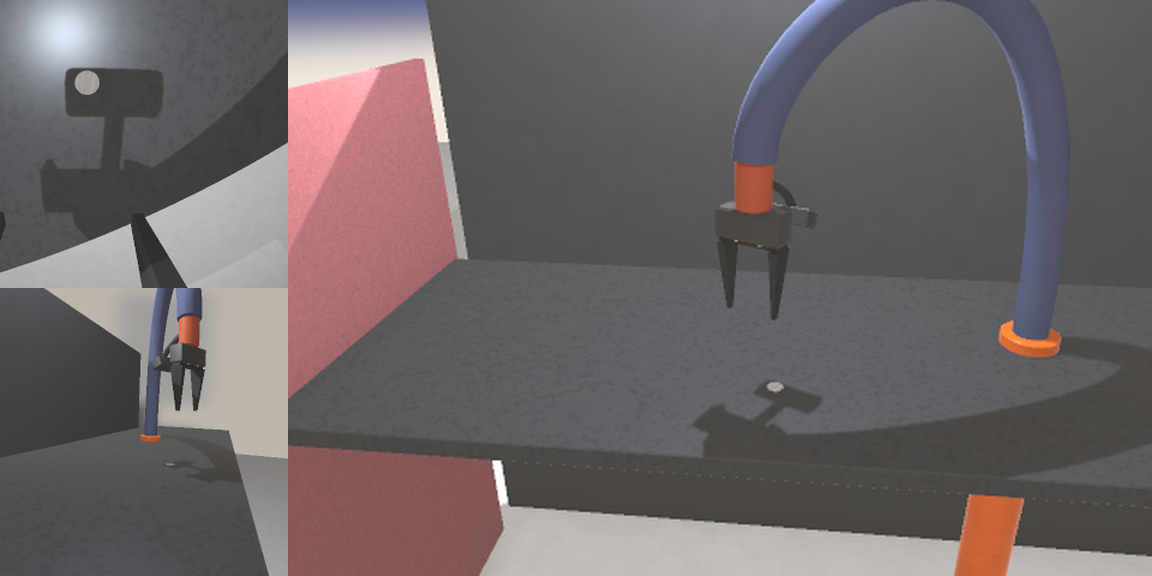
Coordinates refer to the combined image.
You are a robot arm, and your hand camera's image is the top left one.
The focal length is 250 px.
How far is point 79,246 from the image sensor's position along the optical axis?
3.883ft

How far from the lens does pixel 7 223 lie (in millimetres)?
254

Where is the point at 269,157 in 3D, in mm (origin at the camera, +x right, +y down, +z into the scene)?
(675, 59, 1254)

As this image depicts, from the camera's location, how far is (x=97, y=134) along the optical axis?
245 mm

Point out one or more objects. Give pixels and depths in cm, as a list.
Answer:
- coin (87, 82): 22.4 cm

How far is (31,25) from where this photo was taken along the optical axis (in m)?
0.196

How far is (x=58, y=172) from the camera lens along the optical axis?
0.814ft

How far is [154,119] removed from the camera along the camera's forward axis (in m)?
0.252

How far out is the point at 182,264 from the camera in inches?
54.51

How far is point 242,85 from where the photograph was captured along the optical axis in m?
0.262
